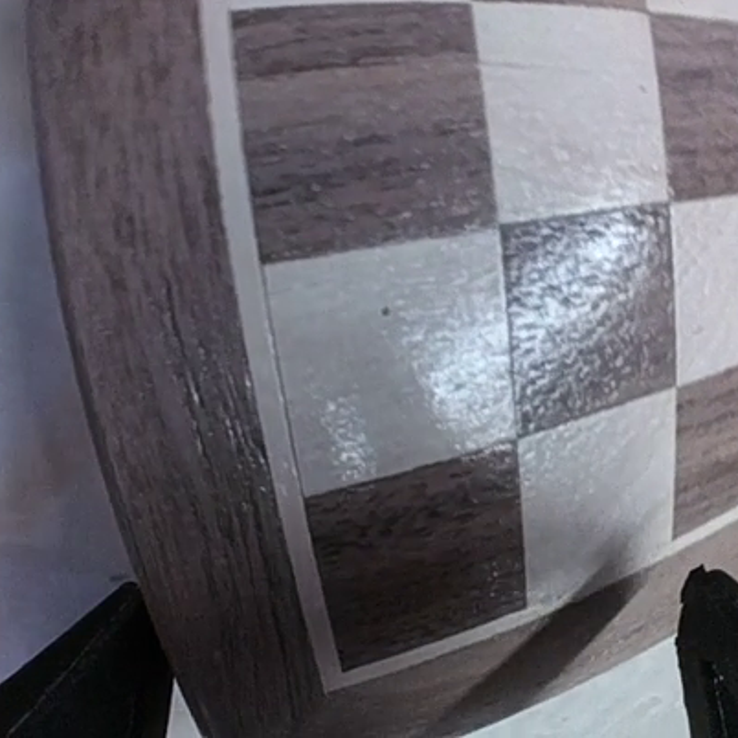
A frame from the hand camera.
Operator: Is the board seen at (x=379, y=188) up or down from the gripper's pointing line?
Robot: up
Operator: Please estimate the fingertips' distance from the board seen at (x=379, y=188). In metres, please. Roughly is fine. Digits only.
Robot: 0.07
